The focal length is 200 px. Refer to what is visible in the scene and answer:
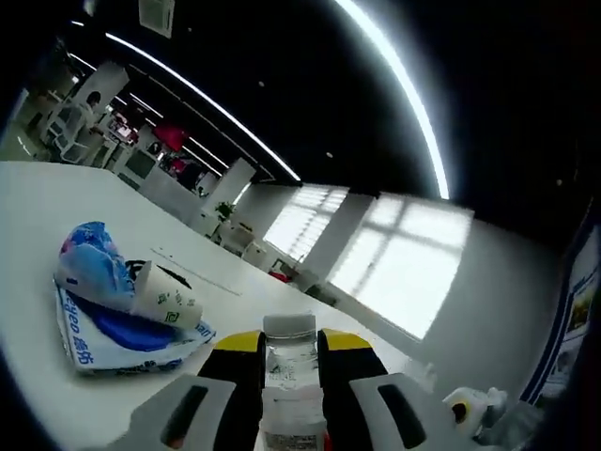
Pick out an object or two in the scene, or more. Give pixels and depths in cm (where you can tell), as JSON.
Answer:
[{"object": "table", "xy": [56, 216]}, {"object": "paper cup", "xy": [167, 299], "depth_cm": 17.9}]

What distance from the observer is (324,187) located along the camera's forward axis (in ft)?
14.760

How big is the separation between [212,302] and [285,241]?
152.90 inches

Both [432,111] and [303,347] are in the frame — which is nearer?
[303,347]

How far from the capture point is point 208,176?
17.079ft

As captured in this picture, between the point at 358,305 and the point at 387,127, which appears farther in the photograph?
the point at 358,305

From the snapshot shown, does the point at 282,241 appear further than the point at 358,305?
Yes

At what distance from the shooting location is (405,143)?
2.052 m

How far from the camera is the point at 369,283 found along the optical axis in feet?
8.301

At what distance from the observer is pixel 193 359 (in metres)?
0.195

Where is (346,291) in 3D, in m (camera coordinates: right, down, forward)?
(0.700, 0.750, 2.692)

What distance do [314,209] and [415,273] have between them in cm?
266.4

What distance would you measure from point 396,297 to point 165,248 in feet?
7.964

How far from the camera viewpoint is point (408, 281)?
2159 mm

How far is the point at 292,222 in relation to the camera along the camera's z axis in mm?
4533

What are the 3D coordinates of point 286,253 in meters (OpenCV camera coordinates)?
(-0.198, 0.296, 4.052)

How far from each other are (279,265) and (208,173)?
3779 millimetres

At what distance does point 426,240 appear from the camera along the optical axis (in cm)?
226.1
